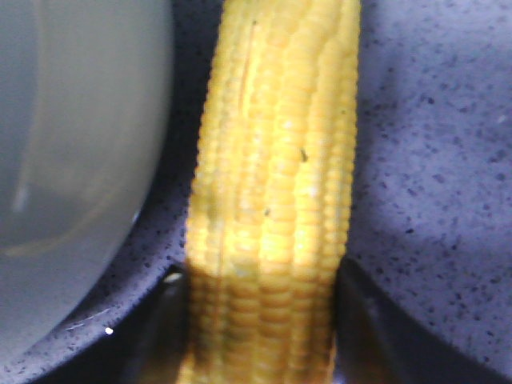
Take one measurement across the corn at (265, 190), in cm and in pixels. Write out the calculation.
Real span ≈ 4.3 cm
Opposite edges: (192, 185), (351, 198)
Span in the image = sqrt((351 - 192)^2 + (198 - 185)^2) = 160 px
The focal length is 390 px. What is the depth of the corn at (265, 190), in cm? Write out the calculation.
Distance = focal length * real span / span in the image = 390 * 4.3 / 160 = 10.5 cm
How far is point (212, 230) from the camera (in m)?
0.100
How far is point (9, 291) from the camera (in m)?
0.096
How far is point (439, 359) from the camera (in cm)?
6.7
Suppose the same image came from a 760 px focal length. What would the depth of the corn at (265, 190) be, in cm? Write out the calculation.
Distance = focal length * real span / span in the image = 760 * 4.3 / 160 = 20.4 cm
